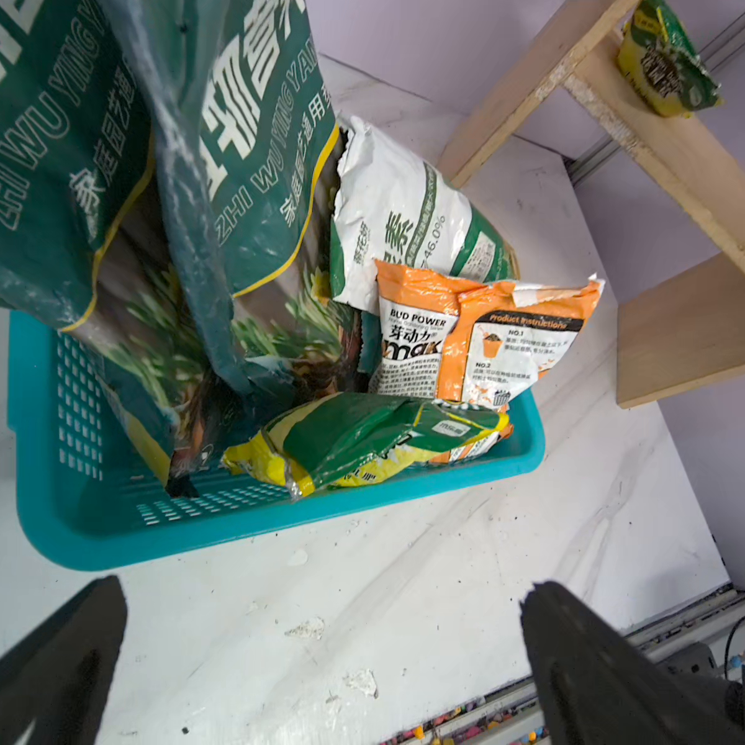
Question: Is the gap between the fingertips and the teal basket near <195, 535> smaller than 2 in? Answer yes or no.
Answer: no

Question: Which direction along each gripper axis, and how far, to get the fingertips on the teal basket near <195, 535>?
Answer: left 2.6 in, down 2.8 in and forward 3.3 in

